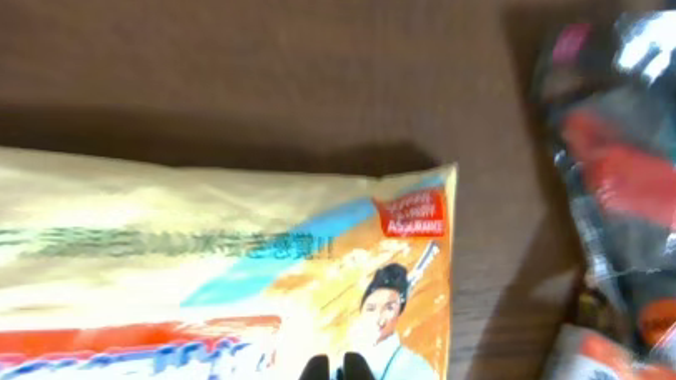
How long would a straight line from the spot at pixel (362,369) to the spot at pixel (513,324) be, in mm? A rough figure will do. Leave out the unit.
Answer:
164
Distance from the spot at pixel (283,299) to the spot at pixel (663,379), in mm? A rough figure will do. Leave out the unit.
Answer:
160
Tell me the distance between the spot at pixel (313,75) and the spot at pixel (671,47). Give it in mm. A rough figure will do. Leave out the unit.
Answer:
161
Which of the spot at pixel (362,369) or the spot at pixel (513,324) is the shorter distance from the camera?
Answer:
spot at pixel (362,369)
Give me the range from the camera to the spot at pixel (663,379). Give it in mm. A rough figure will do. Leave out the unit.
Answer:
207
